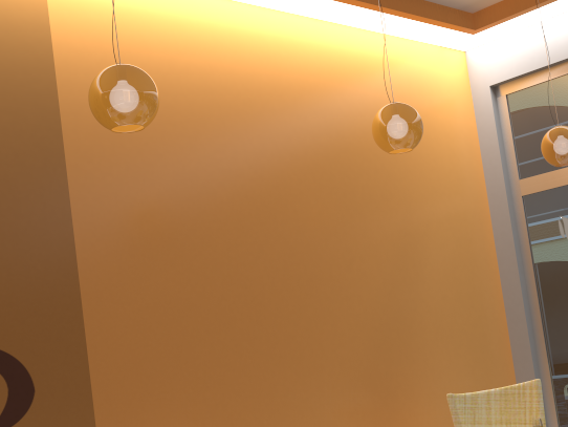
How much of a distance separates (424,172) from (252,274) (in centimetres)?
209

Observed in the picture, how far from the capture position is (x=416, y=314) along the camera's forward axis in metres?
7.12

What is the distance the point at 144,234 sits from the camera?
5634 millimetres

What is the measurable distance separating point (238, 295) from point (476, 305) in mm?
2517

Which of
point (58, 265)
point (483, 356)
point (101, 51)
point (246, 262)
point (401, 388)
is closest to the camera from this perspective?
point (58, 265)

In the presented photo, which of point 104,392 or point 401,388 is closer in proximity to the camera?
point 104,392

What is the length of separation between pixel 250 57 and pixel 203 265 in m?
1.56

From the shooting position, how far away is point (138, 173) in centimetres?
570

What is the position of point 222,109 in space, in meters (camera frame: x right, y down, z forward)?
(-0.40, -0.68, 6.24)

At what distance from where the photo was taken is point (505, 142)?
8004 mm

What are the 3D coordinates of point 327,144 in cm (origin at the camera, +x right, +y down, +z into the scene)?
(32, -50, 683)

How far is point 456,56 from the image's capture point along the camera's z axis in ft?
26.7

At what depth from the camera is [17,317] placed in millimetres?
5012

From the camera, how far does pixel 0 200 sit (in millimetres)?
5092

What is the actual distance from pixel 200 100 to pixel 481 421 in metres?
2.95

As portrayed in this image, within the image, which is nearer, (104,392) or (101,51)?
(104,392)

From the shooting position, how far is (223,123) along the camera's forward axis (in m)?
6.22

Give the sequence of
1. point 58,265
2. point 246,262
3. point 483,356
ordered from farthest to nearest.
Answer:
point 483,356
point 246,262
point 58,265

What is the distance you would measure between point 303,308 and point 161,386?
1.25m

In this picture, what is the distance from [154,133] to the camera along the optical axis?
5.83 m

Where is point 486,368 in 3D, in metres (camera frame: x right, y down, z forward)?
(1.69, 1.29, 7.58)

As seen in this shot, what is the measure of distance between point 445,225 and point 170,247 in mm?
2737

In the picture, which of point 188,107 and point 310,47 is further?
point 310,47
